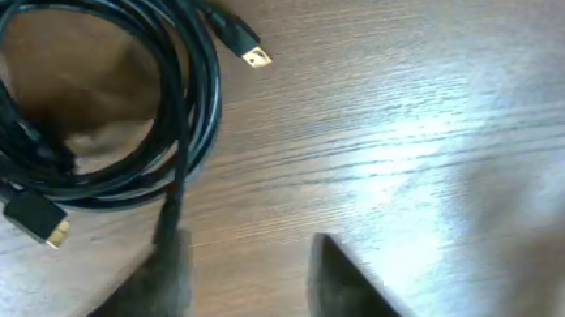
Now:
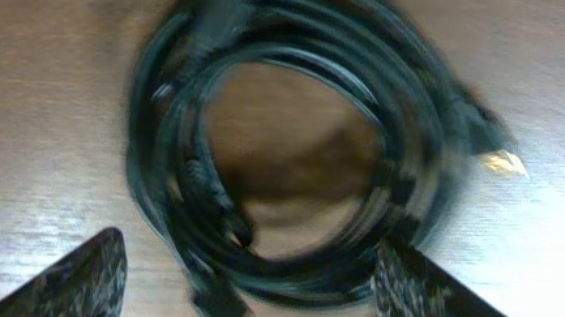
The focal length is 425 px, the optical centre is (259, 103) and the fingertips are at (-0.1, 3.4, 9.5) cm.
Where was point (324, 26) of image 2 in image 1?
out of view
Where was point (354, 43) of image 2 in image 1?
out of view
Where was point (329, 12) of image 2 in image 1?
out of view
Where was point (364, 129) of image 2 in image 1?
[147, 51]
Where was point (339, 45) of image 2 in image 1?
out of view
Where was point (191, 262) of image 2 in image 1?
[3, 185]
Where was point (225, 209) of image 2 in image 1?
[37, 143]
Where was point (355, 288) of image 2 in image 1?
[159, 181]
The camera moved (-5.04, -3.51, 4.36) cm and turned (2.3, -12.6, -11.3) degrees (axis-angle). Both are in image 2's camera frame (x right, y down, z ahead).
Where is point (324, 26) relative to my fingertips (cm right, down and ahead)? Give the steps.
Match in image 1: out of view, so can't triangulate
Depth ≈ 16.2 cm
Right of the camera = (x - centre x) · depth / focal length = (324 - 259) · 16.2 / 425 = 2.5 cm
Down from the camera = (y - centre y) · depth / focal length = (26 - 103) · 16.2 / 425 = -2.9 cm
From the fingertips = (right, down, depth) - fingertips = (2.5, -2.9, 16.2) - (-0.1, 3.4, 9.5) = (2.6, -6.3, 6.7) cm
Between the fingers? no
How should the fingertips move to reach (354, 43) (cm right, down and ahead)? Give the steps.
Match in image 1: out of view, so can't triangulate
Depth ≈ 16.3 cm
Right of the camera = (x - centre x) · depth / focal length = (354 - 259) · 16.3 / 425 = 3.6 cm
Down from the camera = (y - centre y) · depth / focal length = (43 - 103) · 16.3 / 425 = -2.3 cm
From the fingertips = (right, down, depth) - fingertips = (3.6, -2.3, 16.3) - (-0.1, 3.4, 9.5) = (3.7, -5.7, 6.8) cm
Between the fingers? no
